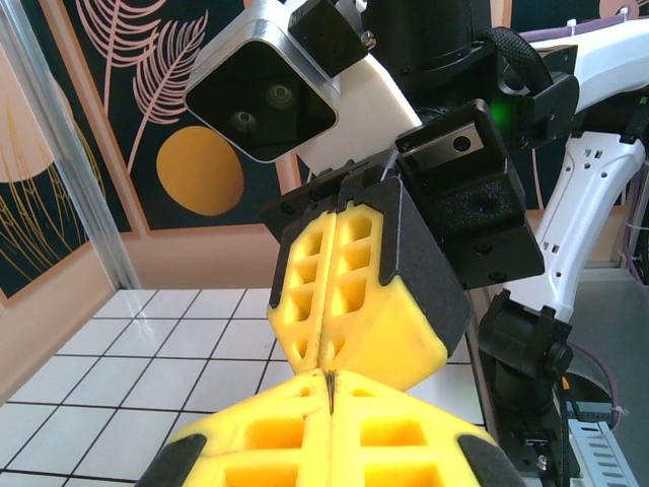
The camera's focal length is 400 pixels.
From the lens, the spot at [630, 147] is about 14.9 inches away.
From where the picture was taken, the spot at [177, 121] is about 28.9 inches away.
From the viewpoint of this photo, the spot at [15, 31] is 26.7 inches away.
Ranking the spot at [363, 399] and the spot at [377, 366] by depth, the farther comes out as the spot at [377, 366].
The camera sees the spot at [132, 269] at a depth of 36.1 inches.
